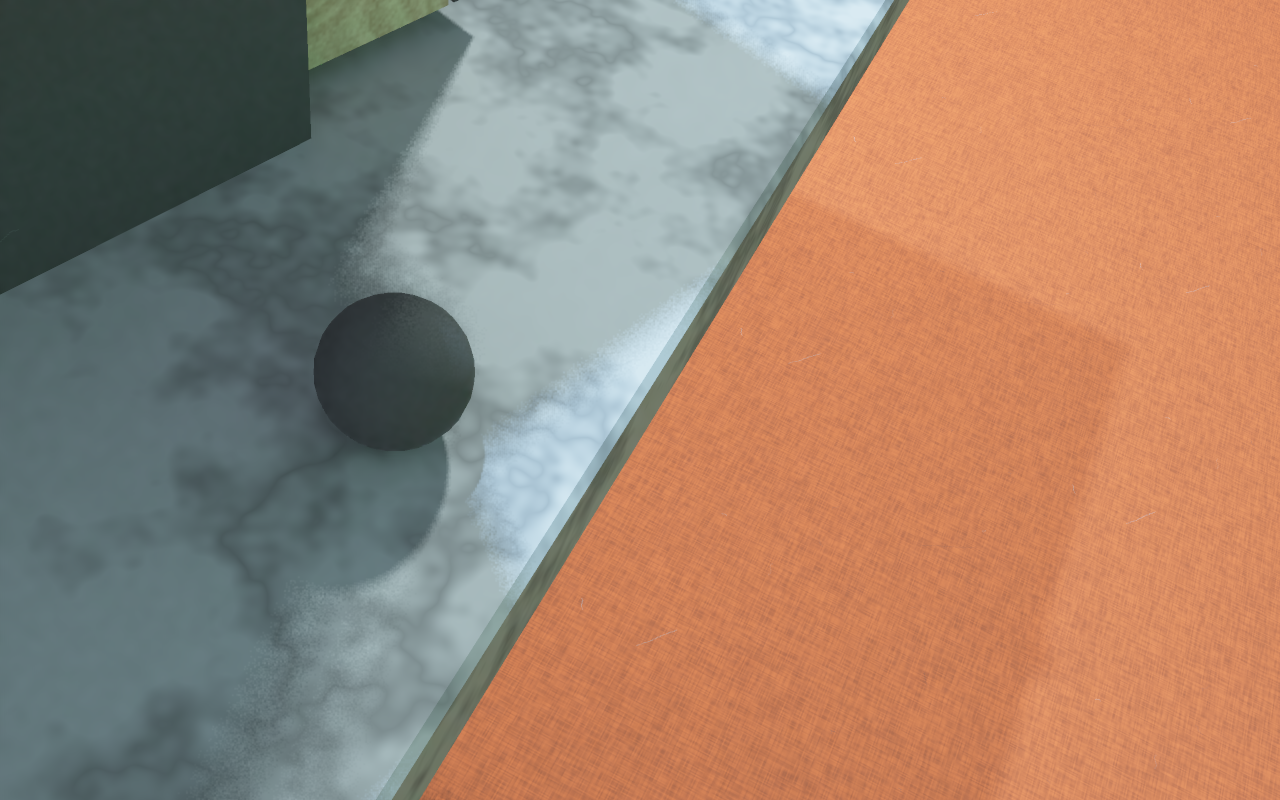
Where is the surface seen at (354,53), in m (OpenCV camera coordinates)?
(-0.074, -0.090, 0.333)

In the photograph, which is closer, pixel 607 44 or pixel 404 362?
pixel 404 362

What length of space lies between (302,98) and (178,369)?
76 millimetres

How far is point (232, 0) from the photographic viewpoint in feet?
0.865

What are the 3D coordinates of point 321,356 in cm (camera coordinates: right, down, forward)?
(-6.1, -0.8, 24.3)

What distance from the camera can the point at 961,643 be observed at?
1009 mm

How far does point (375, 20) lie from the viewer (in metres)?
0.322

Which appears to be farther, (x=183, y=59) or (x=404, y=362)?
(x=183, y=59)

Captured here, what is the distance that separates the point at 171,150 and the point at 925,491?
0.899m

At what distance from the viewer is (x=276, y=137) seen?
301 mm

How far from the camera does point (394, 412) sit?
23.9cm

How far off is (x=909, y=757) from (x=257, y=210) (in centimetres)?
77.3

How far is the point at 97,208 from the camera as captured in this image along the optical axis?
0.272m

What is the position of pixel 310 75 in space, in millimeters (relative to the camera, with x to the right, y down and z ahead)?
(-84, -83, 324)

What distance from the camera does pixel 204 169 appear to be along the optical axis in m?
0.289

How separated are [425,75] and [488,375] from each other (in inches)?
3.93

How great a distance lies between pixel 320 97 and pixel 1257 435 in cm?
111.2

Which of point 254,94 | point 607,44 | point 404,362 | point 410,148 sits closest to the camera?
point 404,362

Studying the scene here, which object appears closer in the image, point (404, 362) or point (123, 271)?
point (404, 362)

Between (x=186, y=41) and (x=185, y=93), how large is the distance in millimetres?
13

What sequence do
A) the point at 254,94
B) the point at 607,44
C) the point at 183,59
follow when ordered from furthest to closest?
the point at 607,44, the point at 254,94, the point at 183,59

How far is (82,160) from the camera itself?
0.260 m

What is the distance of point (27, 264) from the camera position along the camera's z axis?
267 millimetres
